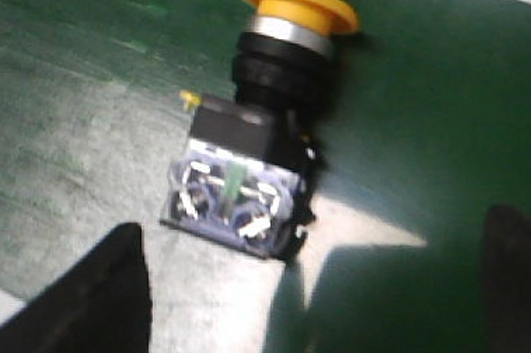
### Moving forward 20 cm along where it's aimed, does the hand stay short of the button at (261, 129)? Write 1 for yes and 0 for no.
0

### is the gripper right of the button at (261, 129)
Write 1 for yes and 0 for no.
1

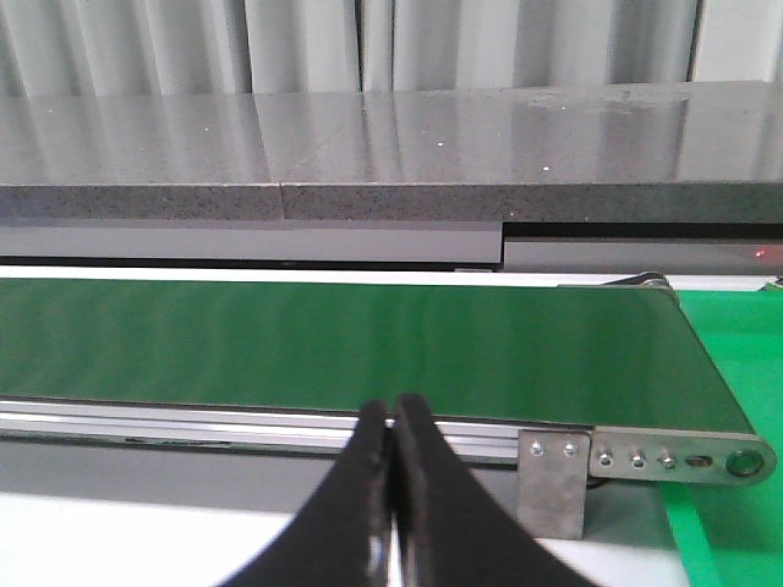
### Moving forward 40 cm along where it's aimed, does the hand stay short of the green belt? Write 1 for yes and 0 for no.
0

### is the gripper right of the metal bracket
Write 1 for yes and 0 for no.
0

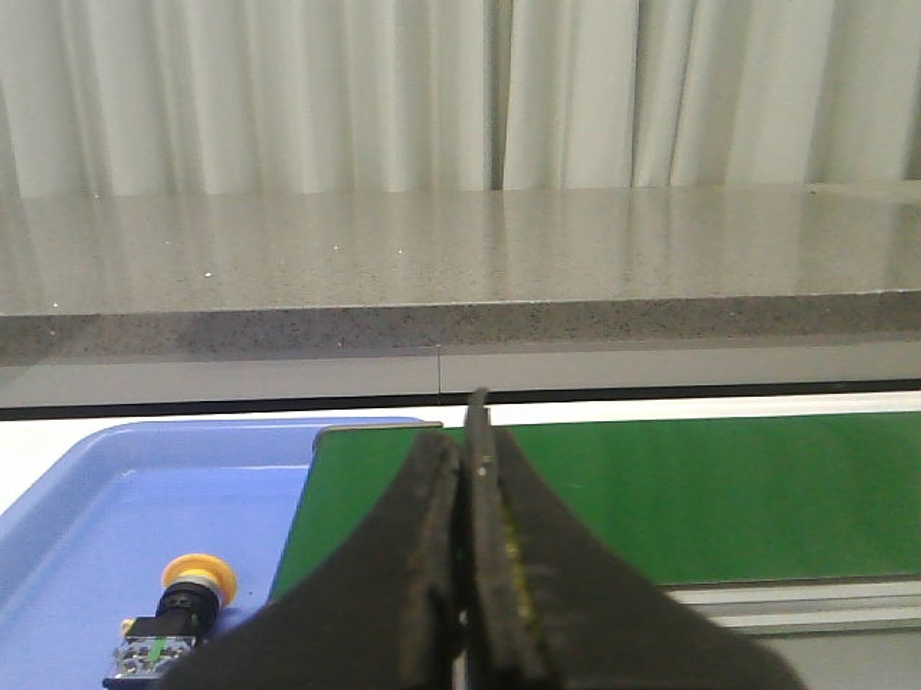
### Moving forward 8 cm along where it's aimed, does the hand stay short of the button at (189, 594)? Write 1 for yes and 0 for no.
1

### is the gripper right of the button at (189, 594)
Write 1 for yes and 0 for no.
1

